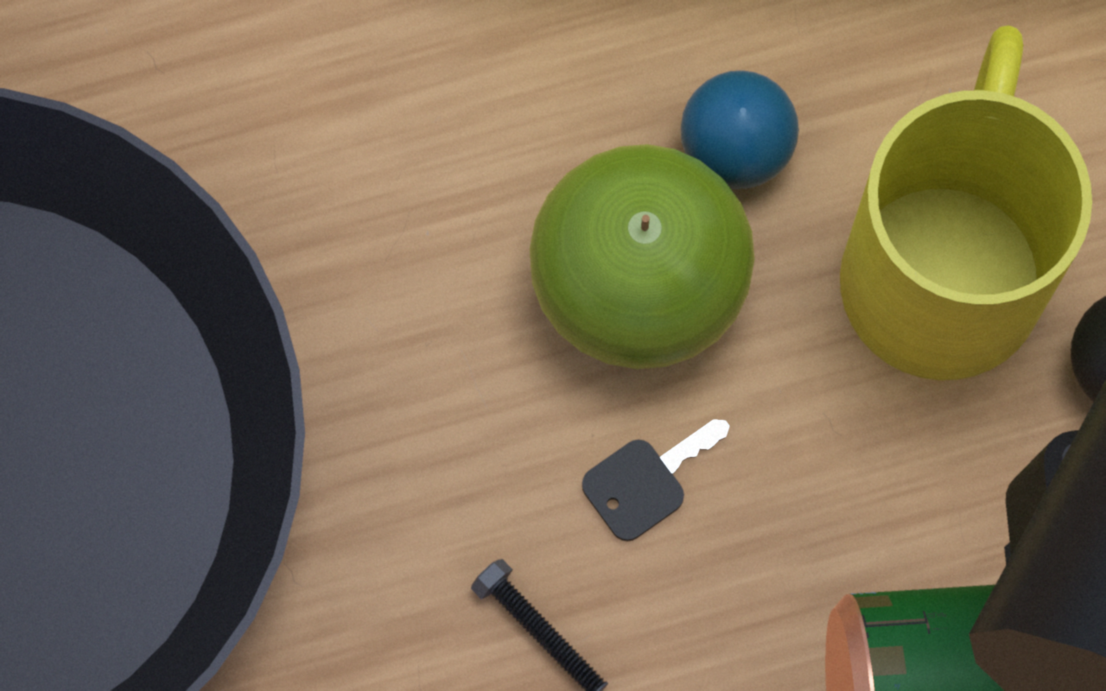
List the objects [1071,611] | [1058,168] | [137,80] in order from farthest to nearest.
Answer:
1. [137,80]
2. [1058,168]
3. [1071,611]

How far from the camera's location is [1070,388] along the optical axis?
3.465 ft

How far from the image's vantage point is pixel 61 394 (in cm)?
105.1

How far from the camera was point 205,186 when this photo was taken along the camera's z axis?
3.522 ft

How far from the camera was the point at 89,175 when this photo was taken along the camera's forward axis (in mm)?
1048

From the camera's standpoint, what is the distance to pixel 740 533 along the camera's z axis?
3.424 ft

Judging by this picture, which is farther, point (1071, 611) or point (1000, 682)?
point (1000, 682)

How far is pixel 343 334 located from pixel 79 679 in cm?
14.5

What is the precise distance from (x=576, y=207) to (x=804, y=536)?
136 millimetres

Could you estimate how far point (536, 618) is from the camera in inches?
40.44

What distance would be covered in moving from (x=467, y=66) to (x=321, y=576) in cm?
18.4

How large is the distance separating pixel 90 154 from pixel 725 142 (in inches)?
8.28

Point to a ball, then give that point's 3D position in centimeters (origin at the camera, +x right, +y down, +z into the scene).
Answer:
(740, 128), at (6.2, -7.2, 103.8)

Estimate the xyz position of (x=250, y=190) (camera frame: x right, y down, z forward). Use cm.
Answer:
(-10.3, -5.3, 107.3)

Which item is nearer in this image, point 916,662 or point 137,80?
point 916,662

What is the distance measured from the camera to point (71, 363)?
1.05 metres

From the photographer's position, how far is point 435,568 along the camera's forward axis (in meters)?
1.04

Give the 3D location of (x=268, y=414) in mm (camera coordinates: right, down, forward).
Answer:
(-93, 22, 1024)

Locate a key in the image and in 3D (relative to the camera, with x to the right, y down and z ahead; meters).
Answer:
(644, 482), at (0.030, 0.045, 1.044)
